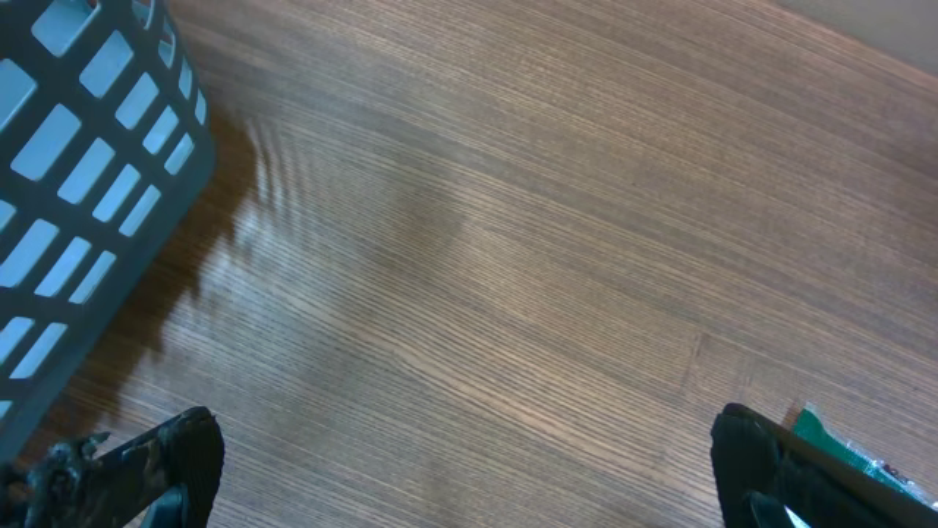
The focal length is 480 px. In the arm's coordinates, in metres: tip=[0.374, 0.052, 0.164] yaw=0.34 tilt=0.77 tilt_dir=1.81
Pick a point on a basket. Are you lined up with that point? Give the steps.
Basket: pixel (106, 141)
Where the gripper would land, going straight down: (435, 421)
Gap right in the image: about -0.137 m
Gap up in the image: about 0.104 m
Image right, in the arm's axes = (cos(yaw), sin(yaw)) = (cos(0.34), sin(0.34)) = (0.943, 0.333)
Image up, in the arm's axes = (-sin(yaw), cos(yaw)) = (-0.333, 0.943)
Move = gap right * image right + gap up * image up = -0.137 * (0.943, 0.333) + 0.104 * (-0.333, 0.943) = (-0.164, 0.052) m
Target = tip + move = (0.374, 0.052) + (-0.164, 0.052) = (0.210, 0.104) m
Distance to move = sqrt((-0.164)^2 + 0.052^2) = 0.172 m
Lined up (within 0.02 m)? 0.172 >= 0.02, so no
